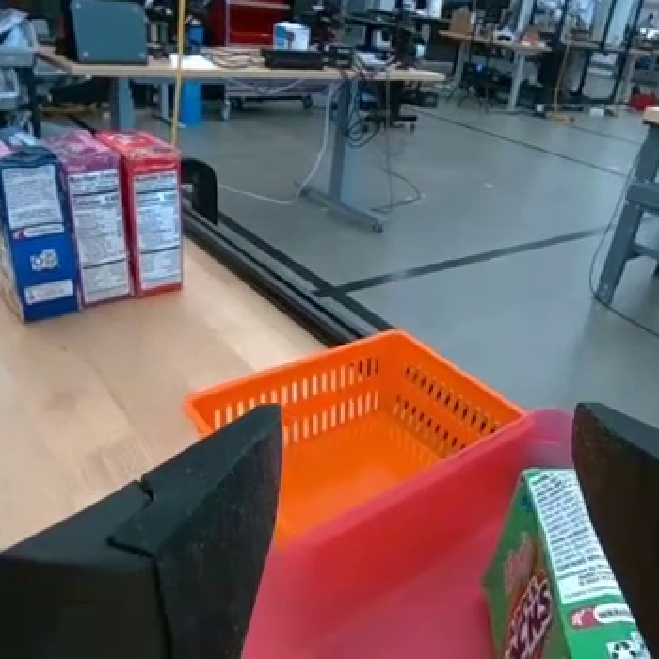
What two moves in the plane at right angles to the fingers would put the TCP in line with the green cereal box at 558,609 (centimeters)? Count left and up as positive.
[-5.3, -10.4]
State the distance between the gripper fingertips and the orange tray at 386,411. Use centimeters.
29.2
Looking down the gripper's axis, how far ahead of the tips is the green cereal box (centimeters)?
5.9
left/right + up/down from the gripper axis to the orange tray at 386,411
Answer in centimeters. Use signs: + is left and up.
[-0.3, -13.8]
